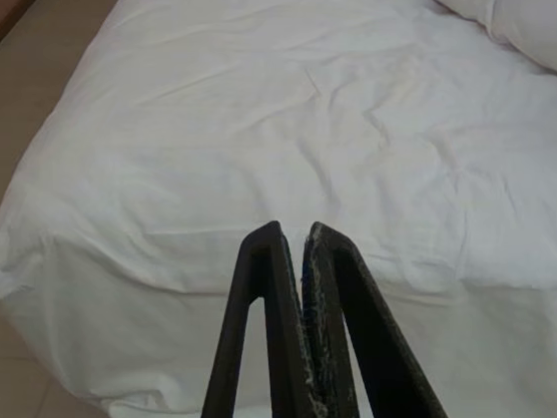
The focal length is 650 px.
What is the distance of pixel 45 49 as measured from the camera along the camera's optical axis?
2.002m

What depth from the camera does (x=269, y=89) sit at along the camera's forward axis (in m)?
0.666

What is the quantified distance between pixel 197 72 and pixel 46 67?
1.380m

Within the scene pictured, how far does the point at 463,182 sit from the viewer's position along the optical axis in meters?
0.563

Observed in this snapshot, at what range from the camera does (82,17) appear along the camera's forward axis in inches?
85.78

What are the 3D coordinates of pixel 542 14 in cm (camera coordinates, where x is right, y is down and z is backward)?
(27.6, -20.2, -71.5)

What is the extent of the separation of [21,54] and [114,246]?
163.1cm

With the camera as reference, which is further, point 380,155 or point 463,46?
point 463,46

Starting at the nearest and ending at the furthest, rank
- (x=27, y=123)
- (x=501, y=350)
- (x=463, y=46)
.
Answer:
1. (x=501, y=350)
2. (x=463, y=46)
3. (x=27, y=123)

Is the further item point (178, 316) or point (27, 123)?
point (27, 123)

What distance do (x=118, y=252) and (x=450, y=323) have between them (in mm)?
290

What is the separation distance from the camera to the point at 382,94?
665mm

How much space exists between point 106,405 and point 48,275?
0.181 metres

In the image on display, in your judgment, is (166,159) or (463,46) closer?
(166,159)

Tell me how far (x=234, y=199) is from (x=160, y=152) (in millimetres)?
87

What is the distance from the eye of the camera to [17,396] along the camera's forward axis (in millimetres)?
1035

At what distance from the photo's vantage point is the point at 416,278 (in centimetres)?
52.8

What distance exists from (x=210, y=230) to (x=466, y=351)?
246 millimetres

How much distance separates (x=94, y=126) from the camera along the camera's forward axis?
2.045ft

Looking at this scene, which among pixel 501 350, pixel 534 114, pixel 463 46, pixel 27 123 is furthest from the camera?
pixel 27 123

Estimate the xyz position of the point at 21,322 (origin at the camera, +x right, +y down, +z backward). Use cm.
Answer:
(-24.8, 10.9, -60.9)

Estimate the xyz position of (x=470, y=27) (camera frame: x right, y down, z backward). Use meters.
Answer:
(0.226, -0.212, -0.803)

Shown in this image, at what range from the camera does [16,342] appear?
44.32 inches
